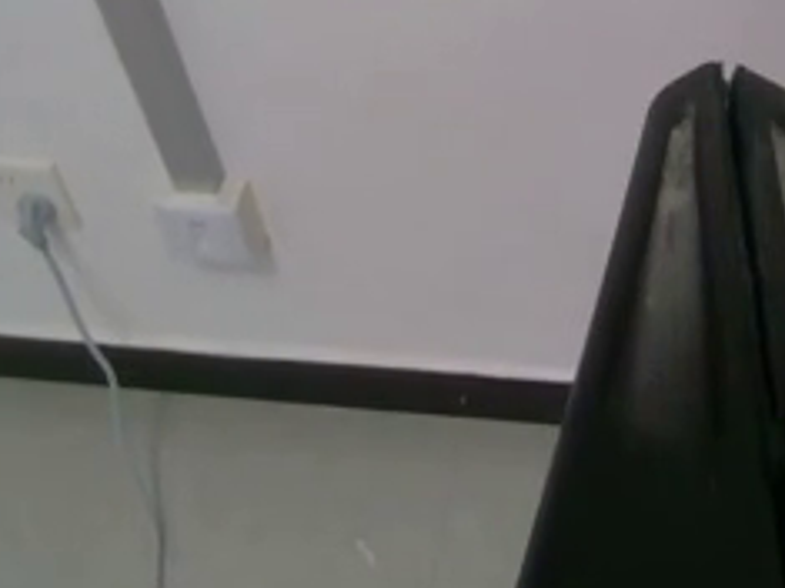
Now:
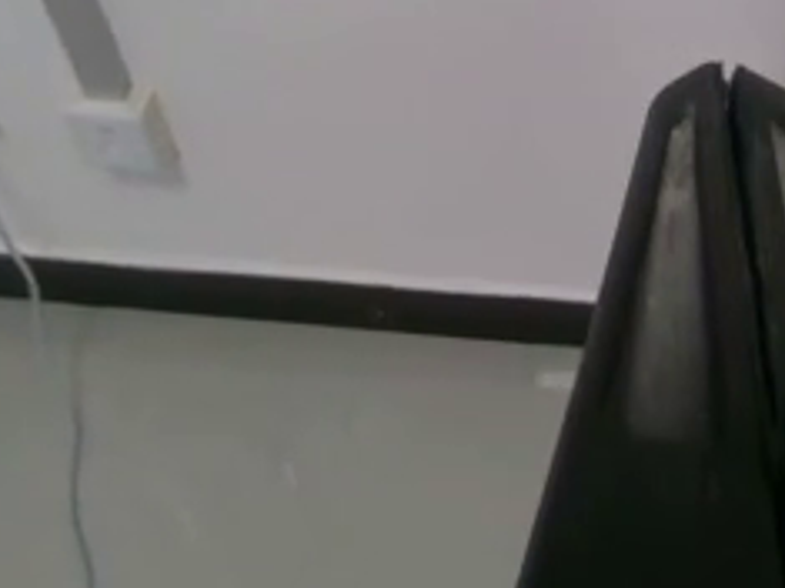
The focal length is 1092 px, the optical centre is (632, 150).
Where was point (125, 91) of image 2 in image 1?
[217, 183]
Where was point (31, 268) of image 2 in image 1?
[107, 357]
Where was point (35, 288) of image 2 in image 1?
[112, 376]
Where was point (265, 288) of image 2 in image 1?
[357, 375]
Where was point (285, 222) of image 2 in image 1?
[382, 309]
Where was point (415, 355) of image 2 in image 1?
[517, 443]
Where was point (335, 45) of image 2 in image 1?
[449, 133]
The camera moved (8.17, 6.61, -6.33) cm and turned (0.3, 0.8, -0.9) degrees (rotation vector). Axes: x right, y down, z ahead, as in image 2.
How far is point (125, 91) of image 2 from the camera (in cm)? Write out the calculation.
Same point in image 1: (217, 183)
Lens distortion: small
Without the rotation = (217, 183) rotated by (-0.3, -0.8, 0.9) degrees = (199, 182)
Disparity in y = 182 - 91 = 91 px
Pixels from centre = 182 - 150 = 32 px
Depth = (focal length · move down - pixels from centre · move ahead) / disparity = (1092 · 6.61 - 32 · (-6.33)) / 91 = (7218.12 - (-202.56)) / 91 = 7420.68 / 91 = 81.5 cm
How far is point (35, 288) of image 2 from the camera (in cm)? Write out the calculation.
Same point in image 1: (112, 376)
Lens distortion: small
Without the rotation = (112, 376) rotated by (-0.3, -0.8, 0.9) degrees = (89, 375)
Disparity in y = 375 - 288 = 87 px
Pixels from centre = 375 - 150 = 225 px
Depth = (focal length · move down - pixels from centre · move ahead) / disparity = (1092 · 6.61 - 225 · (-6.33)) / 87 = (7218.12 - (-1424.25)) / 87 = 8642.37 / 87 = 99.3 cm
